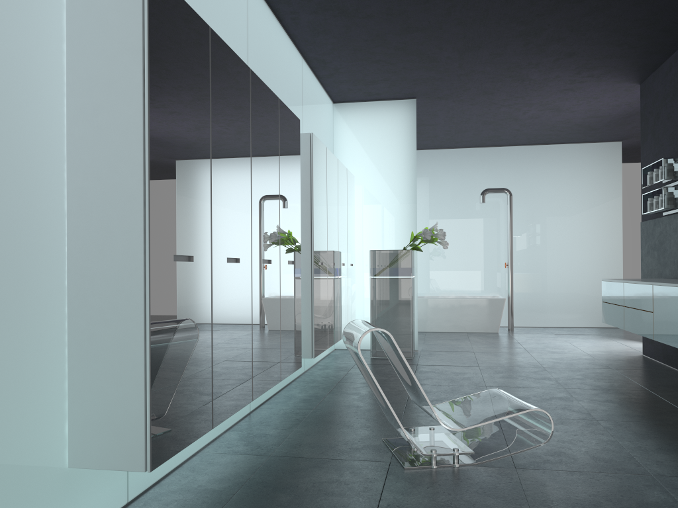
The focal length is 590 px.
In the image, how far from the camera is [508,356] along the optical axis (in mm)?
8125

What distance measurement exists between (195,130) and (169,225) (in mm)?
592

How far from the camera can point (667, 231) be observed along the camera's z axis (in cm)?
721

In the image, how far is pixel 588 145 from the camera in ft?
39.3

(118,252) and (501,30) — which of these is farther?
(501,30)

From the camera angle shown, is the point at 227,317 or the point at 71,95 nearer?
the point at 71,95

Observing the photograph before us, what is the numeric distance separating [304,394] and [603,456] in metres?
2.84

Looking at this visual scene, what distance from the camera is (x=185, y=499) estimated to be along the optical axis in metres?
3.16

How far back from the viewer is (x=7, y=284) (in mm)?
2255

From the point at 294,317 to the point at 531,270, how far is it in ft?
27.6

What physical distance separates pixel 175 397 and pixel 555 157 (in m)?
11.1

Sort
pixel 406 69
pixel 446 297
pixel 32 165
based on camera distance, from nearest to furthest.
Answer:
pixel 32 165, pixel 406 69, pixel 446 297

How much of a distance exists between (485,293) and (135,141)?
1060cm

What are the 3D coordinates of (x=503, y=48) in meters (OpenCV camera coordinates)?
(1.91, -2.54, 6.83)

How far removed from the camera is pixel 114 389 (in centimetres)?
256

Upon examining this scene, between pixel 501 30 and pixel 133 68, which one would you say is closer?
pixel 133 68

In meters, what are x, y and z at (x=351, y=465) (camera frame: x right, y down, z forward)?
(0.08, 1.25, 3.67)

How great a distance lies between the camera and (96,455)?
258 cm

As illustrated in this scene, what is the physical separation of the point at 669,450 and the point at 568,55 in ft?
16.2

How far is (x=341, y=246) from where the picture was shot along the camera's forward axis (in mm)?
7347

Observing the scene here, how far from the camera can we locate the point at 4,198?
2245 millimetres

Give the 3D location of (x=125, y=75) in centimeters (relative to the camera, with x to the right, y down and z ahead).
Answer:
(-93, -84, 256)

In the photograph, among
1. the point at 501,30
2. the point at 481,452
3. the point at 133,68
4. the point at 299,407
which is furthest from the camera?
the point at 501,30
